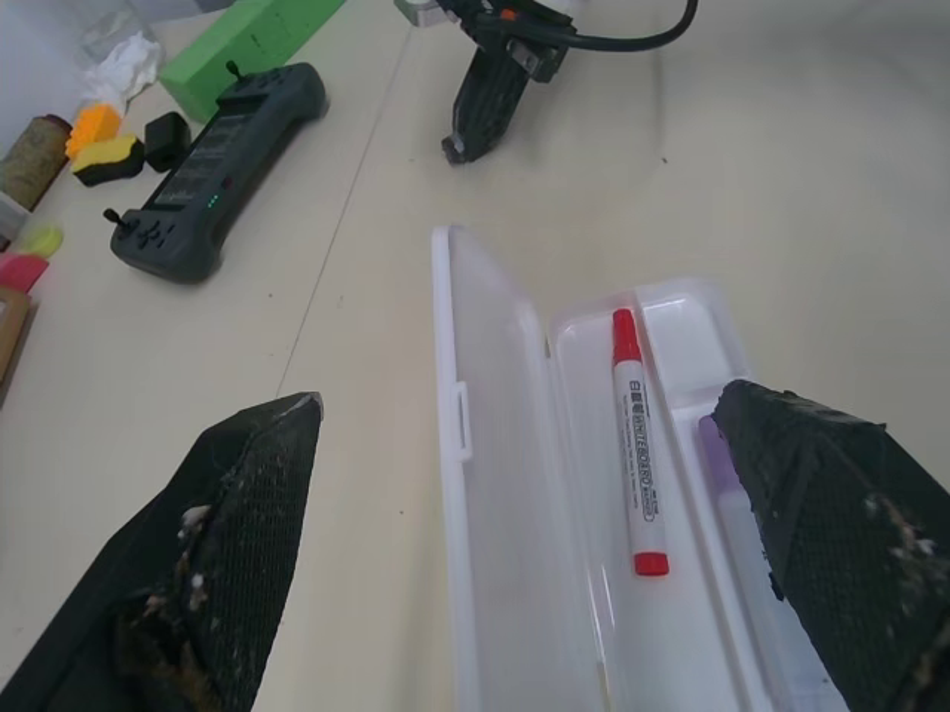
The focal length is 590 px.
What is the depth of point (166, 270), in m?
0.42
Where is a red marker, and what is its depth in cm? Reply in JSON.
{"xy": [647, 540], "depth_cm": 24.8}
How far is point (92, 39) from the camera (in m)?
0.64
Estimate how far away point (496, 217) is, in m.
0.38
